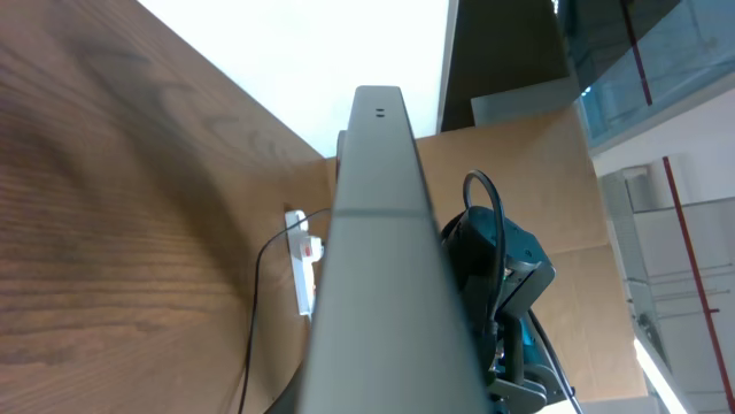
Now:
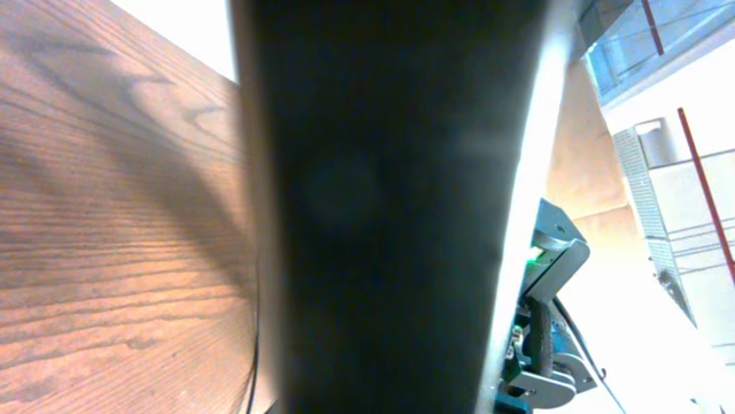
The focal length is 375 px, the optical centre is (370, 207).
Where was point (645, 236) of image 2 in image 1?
[627, 278]
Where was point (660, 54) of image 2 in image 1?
[649, 105]
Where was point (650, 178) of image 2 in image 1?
[634, 222]
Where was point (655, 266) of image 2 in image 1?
[635, 308]
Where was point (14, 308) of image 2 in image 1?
[49, 280]
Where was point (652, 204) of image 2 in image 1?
[635, 247]
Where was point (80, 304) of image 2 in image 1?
[101, 283]
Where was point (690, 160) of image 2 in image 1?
[673, 207]
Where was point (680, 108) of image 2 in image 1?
[665, 157]
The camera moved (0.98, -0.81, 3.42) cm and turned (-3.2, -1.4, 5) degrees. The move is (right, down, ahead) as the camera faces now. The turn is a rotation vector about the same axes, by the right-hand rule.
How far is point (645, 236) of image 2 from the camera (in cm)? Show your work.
Match in image 1: (627, 278)
Lens distortion: small
Corrected for the turn = (627, 278) rotated by (3.2, 1.4, -5) degrees = (643, 234)
Shift in x = 643 - 645 = -2 px, too small to triangulate
Depth: about 308.5 cm
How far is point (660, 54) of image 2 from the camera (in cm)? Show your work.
Match in image 1: (649, 105)
Lens distortion: small
Corrected for the turn = (649, 105) rotated by (3.2, 1.4, -5) degrees = (658, 55)
Shift in x = 658 - 660 = -2 px, too small to triangulate
Depth: about 264.9 cm
